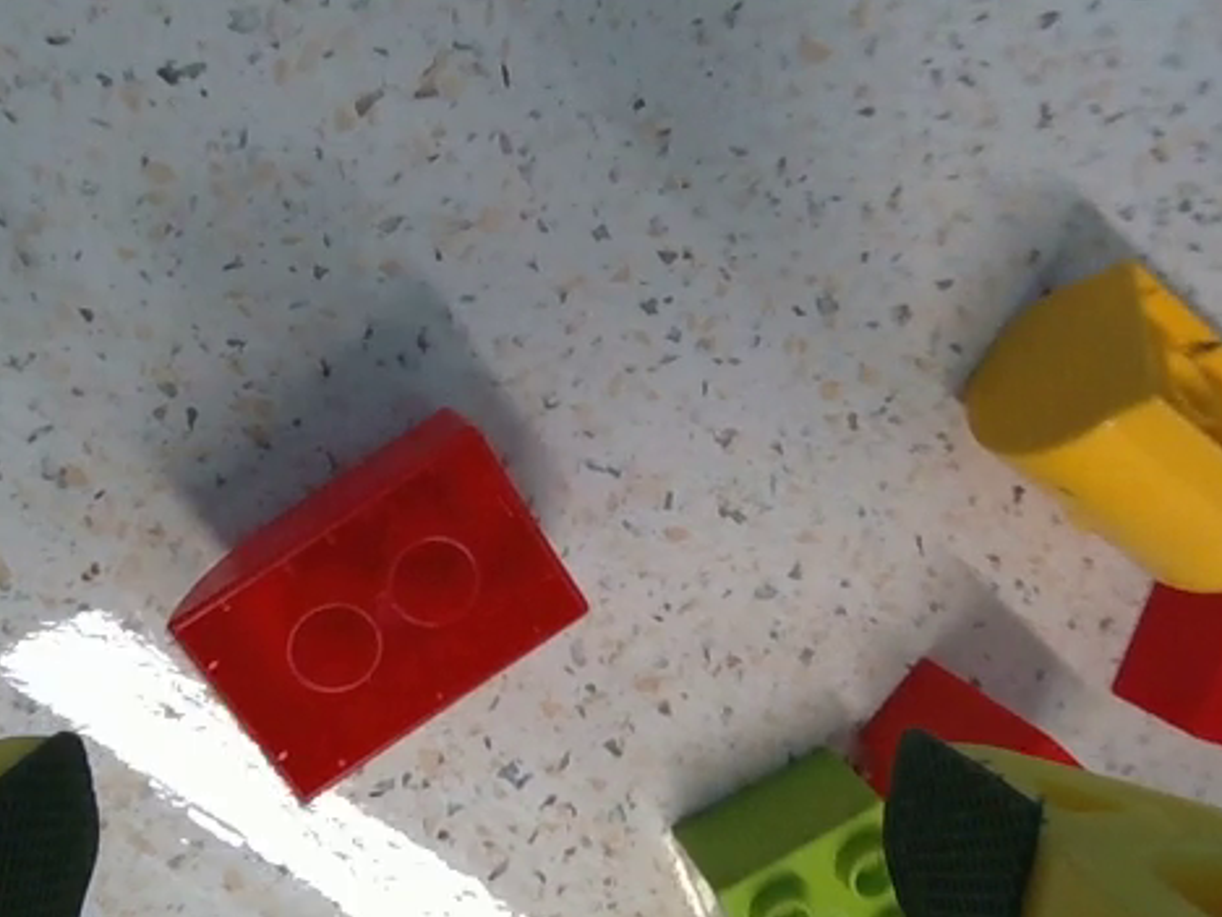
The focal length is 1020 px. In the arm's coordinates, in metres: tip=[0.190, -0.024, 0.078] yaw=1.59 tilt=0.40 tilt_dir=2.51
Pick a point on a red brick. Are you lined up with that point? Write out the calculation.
Red brick: at (379, 599)
Spot straight below the gripper: (410, 622)
Offset right in the image ≈ -0.004 m
Offset up in the image ≈ 0.004 m
Image right, in the arm's axes = (cos(yaw), sin(yaw)) = (cos(1.59), sin(1.59)) = (-0.019, 1.000)
Image up, in the arm's axes = (-sin(yaw), cos(yaw)) = (-1.000, -0.019)
Move = offset right × image right + offset up × image up = -0.004 × (-0.019, 1.000) + 0.004 × (-1.000, -0.019) = (-0.004, -0.004) m
Goal = tip + move = (0.190, -0.024) + (-0.004, -0.004) = (0.186, -0.028) m
Distance to move = √((-0.004)² + (-0.004)²) = 0.006 m
Lined up (within 0.02 m)? 0.006 < 0.02, so yes
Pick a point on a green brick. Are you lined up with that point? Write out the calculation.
Green brick: at (805, 886)
Spot straight below the gripper: (410, 622)
Offset right in the image ≈ 0.063 m
Offset up in the image ≈ -0.050 m
Image right, in the arm's axes = (cos(yaw), sin(yaw)) = (cos(1.59), sin(1.59)) = (-0.019, 1.000)
Image up, in the arm's axes = (-sin(yaw), cos(yaw)) = (-1.000, -0.019)
Move = offset right × image right + offset up × image up = 0.063 × (-0.019, 1.000) + (-0.050) × (-1.000, -0.019) = (0.049, 0.064) m
Goal = tip + move = (0.190, -0.024) + (0.049, 0.064) = (0.239, 0.040) m
Distance to move = √(0.049² + 0.064²) = 0.081 m
Lined up (within 0.02 m)? 0.081 ≥ 0.02, so no
